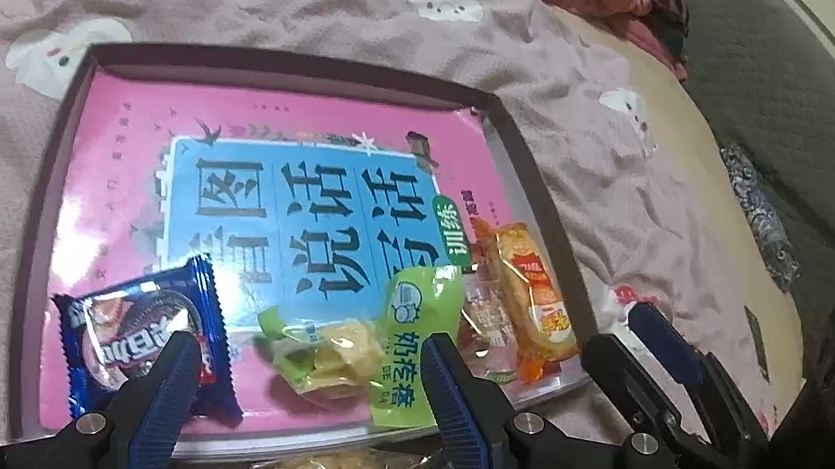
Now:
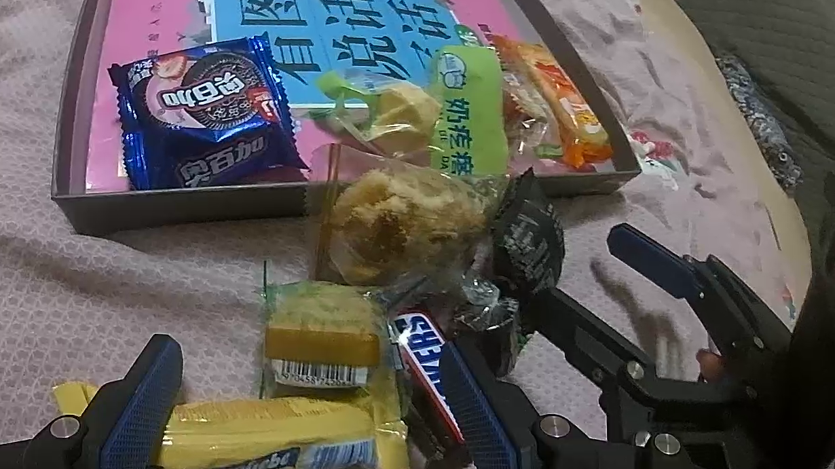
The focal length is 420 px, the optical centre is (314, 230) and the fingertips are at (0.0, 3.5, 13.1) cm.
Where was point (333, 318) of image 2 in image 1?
out of view
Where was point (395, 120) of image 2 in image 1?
[331, 374]
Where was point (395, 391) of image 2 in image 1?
out of view
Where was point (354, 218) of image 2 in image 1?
out of view
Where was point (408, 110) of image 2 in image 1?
[345, 367]
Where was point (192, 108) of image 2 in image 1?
[126, 365]
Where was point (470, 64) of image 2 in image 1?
[427, 296]
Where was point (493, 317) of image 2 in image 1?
out of view
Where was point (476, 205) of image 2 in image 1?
out of view
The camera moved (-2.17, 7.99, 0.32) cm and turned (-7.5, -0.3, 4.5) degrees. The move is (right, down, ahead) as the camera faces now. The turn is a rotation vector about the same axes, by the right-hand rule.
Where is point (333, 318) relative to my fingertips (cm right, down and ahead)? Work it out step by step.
Match in image 1: out of view, so can't triangulate
Depth by eye ≈ 12.5 cm
Right of the camera = (x - centre x) × depth / focal length = (333 - 314) × 12.5 / 420 = 0.6 cm
Down from the camera = (y - centre y) × depth / focal length = (318 - 230) × 12.5 / 420 = 2.6 cm
From the fingertips = (right, down, depth) - fingertips = (0.6, 2.6, 12.5) - (0.0, 3.5, 13.1) = (0.6, -0.9, -0.6) cm
Would closing now pinch that exact spot? yes
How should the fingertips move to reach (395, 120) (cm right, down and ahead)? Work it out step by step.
Match in image 1: (331, 374)
Lens distortion: small
Without the rotation = (331, 374) rotated by (7.5, 0.3, -4.5) degrees = (341, 313)
Shift in y = 313 - 120 = 193 px
Pixels from centre = 313 - 230 = 83 px
Depth = (focal length × move down - pixels from centre × move ahead) / shift = (420 × 7.99 - 83 × 0.32) / 193 = (3355.8 - 26.56) / 193 = 3329.24 / 193 = 17.2 cm
Right of the camera ≈ 3.4 cm
Down from the camera ≈ -4.7 cm
From the fingertips = (right, down, depth) - fingertips = (3.4, -4.7, 17.2) - (0.0, 3.5, 13.1) = (3.4, -8.2, 4.1) cm
Would closing now pinch that exact spot? no
